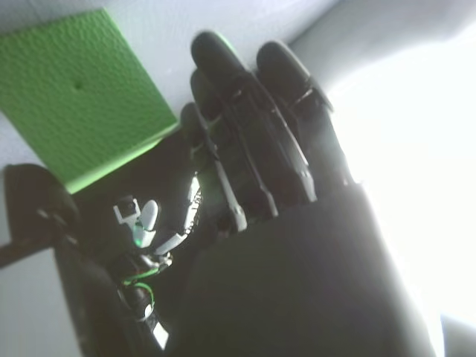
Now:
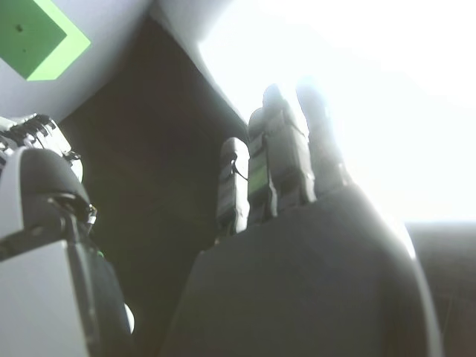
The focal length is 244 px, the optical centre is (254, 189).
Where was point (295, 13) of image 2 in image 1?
[438, 86]
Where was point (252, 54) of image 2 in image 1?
[371, 118]
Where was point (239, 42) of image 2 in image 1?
[360, 103]
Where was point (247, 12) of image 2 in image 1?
[379, 77]
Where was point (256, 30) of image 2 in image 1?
[384, 96]
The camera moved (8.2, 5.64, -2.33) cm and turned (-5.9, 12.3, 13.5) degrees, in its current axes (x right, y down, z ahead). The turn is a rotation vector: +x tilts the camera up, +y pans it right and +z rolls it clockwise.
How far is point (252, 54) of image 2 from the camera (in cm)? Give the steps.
Match in image 1: (371, 118)
Lens distortion: small
Without the rotation = (371, 118) rotated by (5.9, -12.3, -13.5) degrees = (294, 77)
Parallax in x = 294 - 252 = 42 px
Pixels from centre = 294 - 254 = 40 px
Depth = (focal length × move right - pixels from centre × move ahead) / parallax = (244 × 8.2 - 40 × (-2.33)) / 42 = (2000.8 - (-93.2)) / 42 = 2094 / 42 = 49.9 cm
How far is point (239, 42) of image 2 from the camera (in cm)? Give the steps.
Match in image 1: (360, 103)
Lens distortion: small
Without the rotation = (360, 103) rotated by (5.9, -12.3, -13.5) degrees = (281, 63)
Parallax in x = 281 - 239 = 42 px
Pixels from centre = 281 - 254 = 27 px
Depth = (focal length × move right - pixels from centre × move ahead) / parallax = (244 × 8.2 - 27 × (-2.33)) / 42 = (2000.8 - (-62.91)) / 42 = 2063.71 / 42 = 49.1 cm
